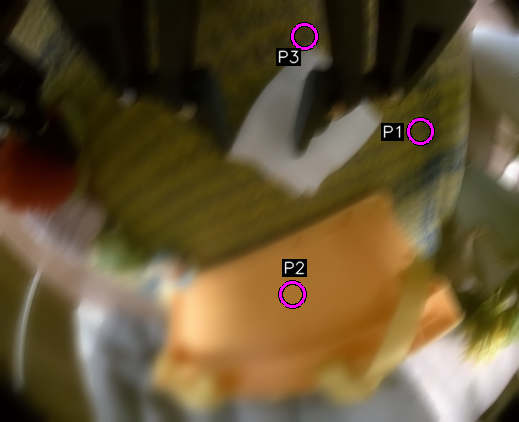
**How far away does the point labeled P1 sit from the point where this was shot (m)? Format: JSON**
{"value_m": 0.129}

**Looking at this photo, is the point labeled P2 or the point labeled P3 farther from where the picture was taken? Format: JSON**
{"value": "point labeled P2"}

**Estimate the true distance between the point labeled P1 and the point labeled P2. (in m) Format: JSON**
{"value_m": 0.184}

